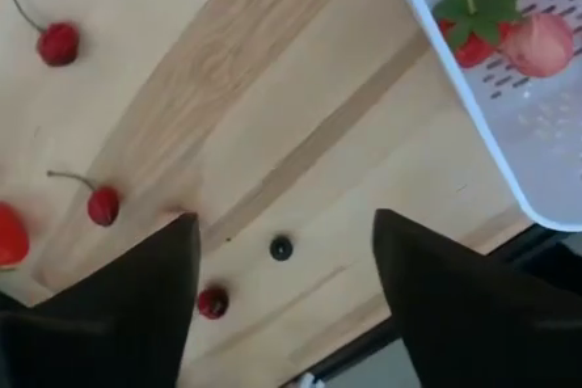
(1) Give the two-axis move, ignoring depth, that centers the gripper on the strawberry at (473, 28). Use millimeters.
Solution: right 94; up 45
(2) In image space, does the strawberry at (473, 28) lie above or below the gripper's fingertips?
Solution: above
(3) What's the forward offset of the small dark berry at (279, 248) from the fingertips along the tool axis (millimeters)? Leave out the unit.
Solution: 145
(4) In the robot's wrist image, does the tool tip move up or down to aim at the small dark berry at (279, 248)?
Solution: down
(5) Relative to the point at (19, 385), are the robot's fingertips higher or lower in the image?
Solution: higher
